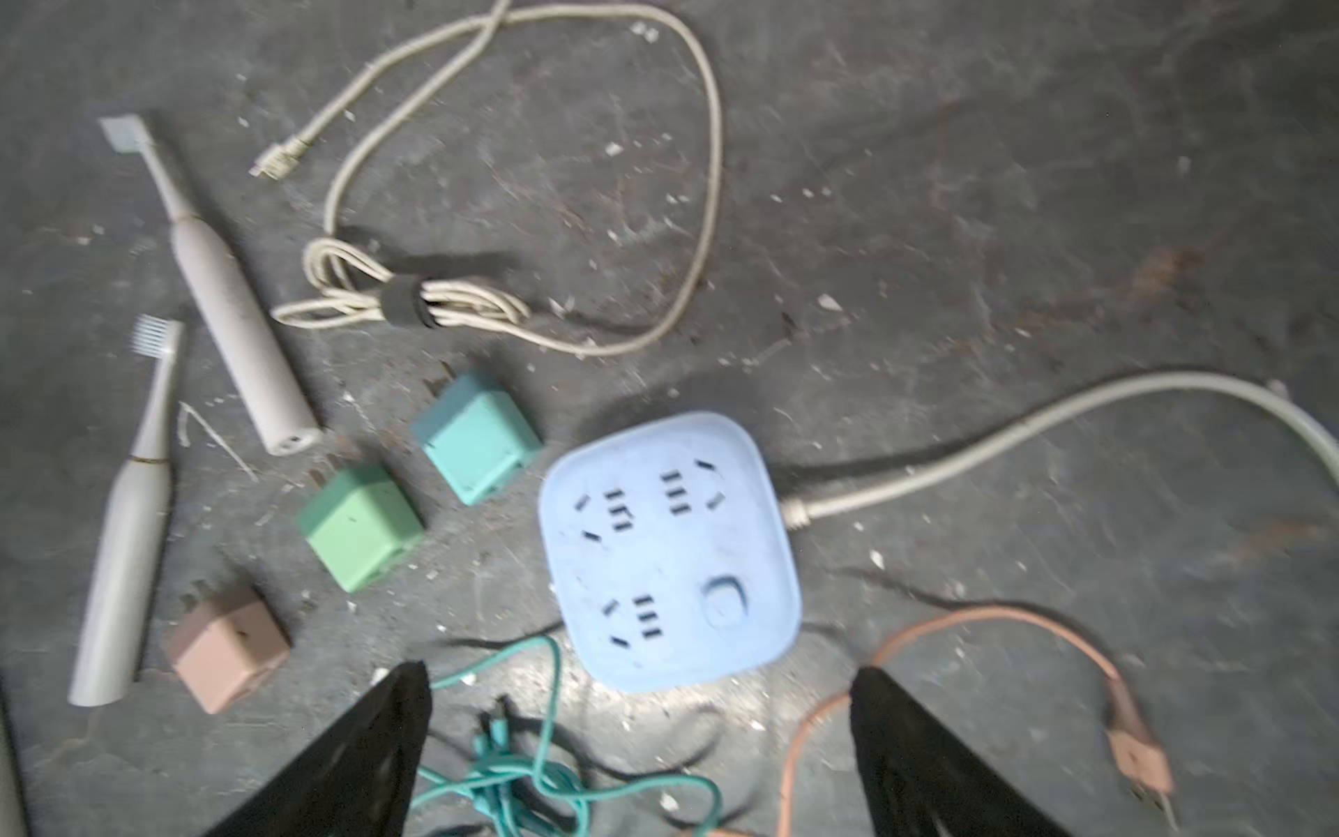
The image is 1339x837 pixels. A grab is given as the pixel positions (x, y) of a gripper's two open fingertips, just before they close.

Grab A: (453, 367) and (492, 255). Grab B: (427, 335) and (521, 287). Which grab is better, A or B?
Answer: A

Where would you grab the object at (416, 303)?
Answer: [[466, 353], [480, 269]]

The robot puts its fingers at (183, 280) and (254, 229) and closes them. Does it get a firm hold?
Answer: Yes

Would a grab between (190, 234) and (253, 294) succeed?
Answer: No

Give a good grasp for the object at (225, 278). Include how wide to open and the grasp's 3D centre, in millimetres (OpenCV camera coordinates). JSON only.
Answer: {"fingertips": [[190, 300], [273, 268]], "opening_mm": 60, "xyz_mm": [-233, -71, 264]}

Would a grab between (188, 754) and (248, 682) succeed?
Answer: No

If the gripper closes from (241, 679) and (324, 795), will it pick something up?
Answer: No

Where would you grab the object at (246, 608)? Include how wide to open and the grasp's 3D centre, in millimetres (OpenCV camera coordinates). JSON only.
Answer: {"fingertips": [[238, 575], [248, 706]], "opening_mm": 68, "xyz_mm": [-223, 115, 260]}

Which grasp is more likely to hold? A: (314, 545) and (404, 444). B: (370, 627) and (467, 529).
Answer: A

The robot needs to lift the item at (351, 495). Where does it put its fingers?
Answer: [[351, 605], [400, 435]]

